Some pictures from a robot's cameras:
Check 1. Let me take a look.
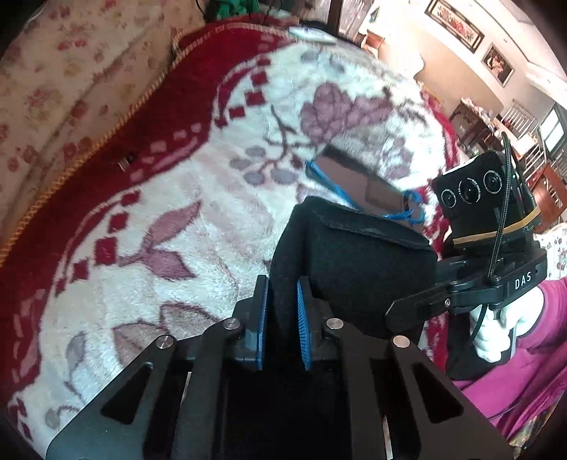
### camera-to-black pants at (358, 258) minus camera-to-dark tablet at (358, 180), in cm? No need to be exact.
about -12 cm

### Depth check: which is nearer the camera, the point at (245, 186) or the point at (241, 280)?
the point at (241, 280)

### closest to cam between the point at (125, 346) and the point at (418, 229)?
the point at (125, 346)

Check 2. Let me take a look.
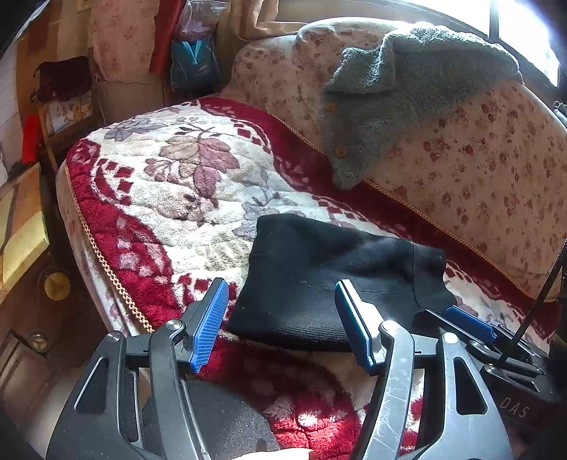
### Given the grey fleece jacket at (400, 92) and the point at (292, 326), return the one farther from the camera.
the grey fleece jacket at (400, 92)

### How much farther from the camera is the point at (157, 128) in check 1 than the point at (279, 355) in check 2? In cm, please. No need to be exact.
5 cm

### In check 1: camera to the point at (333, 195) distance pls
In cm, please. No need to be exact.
about 22 cm

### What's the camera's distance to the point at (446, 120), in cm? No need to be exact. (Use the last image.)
about 36 cm

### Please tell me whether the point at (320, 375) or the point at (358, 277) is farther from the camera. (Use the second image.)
the point at (358, 277)

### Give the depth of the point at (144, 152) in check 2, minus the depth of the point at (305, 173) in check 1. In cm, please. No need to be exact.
7 cm

